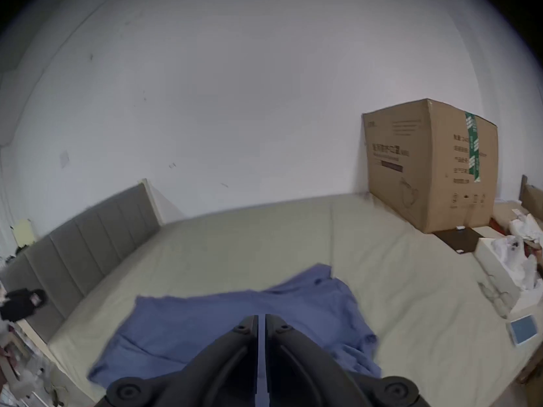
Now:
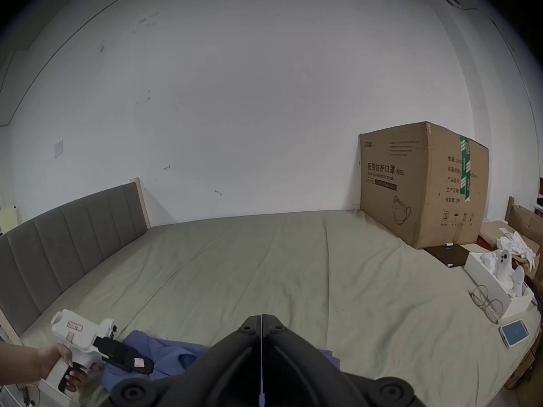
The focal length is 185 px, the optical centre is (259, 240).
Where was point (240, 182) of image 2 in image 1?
[245, 173]
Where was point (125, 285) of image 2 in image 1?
[141, 287]
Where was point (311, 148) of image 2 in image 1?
[313, 132]
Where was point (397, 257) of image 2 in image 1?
[404, 244]
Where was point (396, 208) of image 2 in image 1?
[404, 190]
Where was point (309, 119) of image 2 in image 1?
[308, 103]
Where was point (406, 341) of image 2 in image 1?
[405, 336]
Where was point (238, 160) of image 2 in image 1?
[241, 151]
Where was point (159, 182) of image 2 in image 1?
[165, 181]
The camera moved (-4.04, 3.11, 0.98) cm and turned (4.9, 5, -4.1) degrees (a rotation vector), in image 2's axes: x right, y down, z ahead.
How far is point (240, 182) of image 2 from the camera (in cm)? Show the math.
In image 1: (245, 173)
Lens distortion: small
Corrected for the turn = (245, 173) rotated by (-4.9, -5, 4.1) degrees = (233, 188)
Disparity in x = 233 - 240 = -7 px, too small to triangulate
Estimated depth ≈ 111.4 cm
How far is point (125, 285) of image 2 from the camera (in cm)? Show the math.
In image 1: (141, 287)
Lens distortion: too large to triangulate
Estimated depth ≈ 53.5 cm
